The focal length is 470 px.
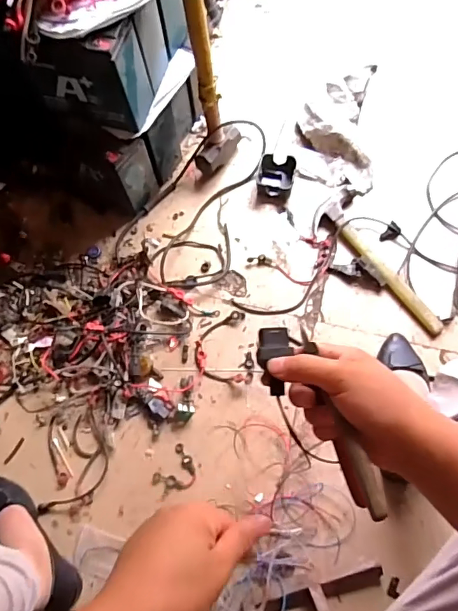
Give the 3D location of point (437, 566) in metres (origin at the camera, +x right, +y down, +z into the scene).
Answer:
(0.181, 0.226, 0.410)

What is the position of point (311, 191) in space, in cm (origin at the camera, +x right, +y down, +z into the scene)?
(16.2, -22.4, 92.7)

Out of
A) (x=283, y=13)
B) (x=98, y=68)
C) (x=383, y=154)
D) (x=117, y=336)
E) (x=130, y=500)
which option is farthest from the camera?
(x=283, y=13)

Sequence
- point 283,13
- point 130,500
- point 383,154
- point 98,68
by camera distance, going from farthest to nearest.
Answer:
point 283,13 > point 383,154 > point 130,500 > point 98,68

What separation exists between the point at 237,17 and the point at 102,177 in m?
0.568

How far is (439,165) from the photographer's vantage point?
95.7cm

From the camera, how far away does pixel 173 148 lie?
3.072ft

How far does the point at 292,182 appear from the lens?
944 mm

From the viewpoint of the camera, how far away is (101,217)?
3.144 ft

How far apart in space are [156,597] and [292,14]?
1240mm

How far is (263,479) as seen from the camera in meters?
0.780

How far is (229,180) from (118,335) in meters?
0.384

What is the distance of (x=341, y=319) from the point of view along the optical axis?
86.4 cm

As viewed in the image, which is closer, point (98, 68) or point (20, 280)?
point (98, 68)

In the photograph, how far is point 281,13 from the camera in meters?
1.139

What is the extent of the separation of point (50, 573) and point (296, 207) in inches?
29.01

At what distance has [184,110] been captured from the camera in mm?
956

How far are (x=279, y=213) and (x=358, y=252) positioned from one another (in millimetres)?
173

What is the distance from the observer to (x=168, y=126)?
0.870 metres

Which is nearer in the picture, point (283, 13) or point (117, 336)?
point (117, 336)

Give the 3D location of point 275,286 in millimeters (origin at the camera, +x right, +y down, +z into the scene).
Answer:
(87, -35, 887)

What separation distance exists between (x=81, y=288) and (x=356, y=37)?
853 millimetres

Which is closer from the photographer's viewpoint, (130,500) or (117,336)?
(130,500)
